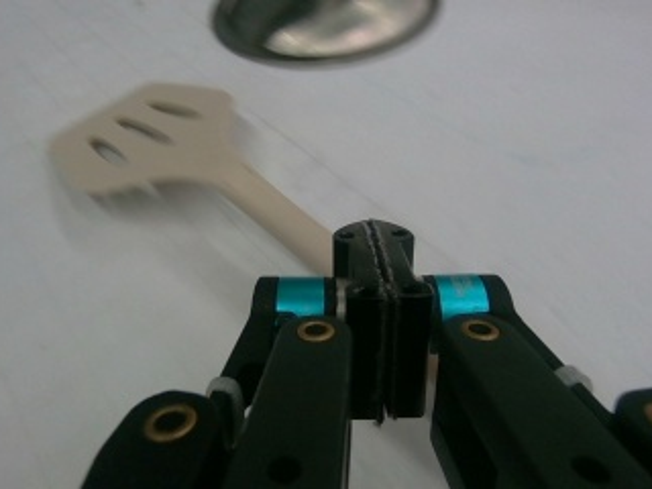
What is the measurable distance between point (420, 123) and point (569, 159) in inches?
2.52

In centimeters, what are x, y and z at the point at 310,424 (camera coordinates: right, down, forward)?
(-0.2, 2.1, 5.1)

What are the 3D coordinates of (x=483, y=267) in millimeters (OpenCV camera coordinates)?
(55, 8, 154)

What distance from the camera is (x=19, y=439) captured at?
13.1cm

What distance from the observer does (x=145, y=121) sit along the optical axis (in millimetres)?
219

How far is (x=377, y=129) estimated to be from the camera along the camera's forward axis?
0.20 m

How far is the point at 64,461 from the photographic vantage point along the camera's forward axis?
12.7cm

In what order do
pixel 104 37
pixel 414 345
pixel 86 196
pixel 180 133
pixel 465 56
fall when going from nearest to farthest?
pixel 414 345 < pixel 86 196 < pixel 180 133 < pixel 465 56 < pixel 104 37

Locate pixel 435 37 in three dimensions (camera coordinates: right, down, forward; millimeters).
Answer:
(61, -115, 246)

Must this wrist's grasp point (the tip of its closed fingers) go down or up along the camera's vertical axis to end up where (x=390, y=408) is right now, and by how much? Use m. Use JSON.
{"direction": "down", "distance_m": 0.023}

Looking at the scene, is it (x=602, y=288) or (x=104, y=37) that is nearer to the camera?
(x=602, y=288)

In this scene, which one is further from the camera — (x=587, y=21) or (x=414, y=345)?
(x=587, y=21)

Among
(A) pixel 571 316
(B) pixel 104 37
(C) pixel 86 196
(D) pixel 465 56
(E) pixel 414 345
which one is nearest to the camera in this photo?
(E) pixel 414 345

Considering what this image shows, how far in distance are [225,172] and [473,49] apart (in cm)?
14.8

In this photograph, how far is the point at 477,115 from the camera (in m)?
0.20

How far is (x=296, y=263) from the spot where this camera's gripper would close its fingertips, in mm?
53

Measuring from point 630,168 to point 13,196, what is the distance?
262 mm

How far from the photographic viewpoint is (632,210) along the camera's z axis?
6.45 inches

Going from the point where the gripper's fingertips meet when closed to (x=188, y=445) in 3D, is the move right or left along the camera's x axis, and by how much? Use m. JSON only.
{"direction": "left", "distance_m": 0.024}

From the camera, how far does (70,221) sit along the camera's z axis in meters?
0.18

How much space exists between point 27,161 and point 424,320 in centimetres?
21.5

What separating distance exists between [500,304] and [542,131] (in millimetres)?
142

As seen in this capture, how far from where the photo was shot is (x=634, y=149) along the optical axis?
18.3 cm

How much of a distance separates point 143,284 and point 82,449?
5.6 cm

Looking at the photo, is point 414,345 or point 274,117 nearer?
point 414,345

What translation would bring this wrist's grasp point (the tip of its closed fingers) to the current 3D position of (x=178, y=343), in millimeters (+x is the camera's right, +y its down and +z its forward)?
(-57, 26, 34)

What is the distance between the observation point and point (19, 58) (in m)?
0.27
